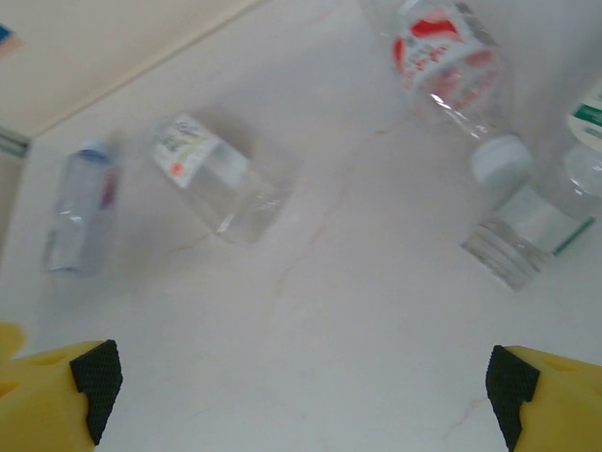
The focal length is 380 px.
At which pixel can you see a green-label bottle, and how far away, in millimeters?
(536, 222), 200 millimeters

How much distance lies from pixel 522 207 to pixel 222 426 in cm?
27.9

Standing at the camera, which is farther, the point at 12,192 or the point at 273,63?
the point at 12,192

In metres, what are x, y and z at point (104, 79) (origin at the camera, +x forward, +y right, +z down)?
(0.600, -0.315, -0.235)

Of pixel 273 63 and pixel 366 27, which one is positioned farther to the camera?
pixel 273 63

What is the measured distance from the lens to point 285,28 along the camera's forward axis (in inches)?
16.57

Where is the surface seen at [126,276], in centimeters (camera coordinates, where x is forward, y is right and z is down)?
(43.5, -20.2, 5.8)

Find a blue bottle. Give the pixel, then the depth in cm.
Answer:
(79, 209), 45.2 cm

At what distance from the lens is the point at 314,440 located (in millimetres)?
271

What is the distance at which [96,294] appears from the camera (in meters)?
0.45

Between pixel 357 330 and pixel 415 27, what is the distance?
21.5 cm

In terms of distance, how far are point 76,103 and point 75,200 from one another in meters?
0.29

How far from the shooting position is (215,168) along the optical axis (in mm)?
347

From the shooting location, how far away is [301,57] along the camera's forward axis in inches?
15.51

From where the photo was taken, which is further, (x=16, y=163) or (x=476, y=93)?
(x=16, y=163)

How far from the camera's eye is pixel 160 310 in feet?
1.28

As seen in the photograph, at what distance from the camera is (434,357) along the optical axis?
24.8cm

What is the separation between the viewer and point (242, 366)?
0.32 metres

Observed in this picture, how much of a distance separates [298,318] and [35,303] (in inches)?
16.92
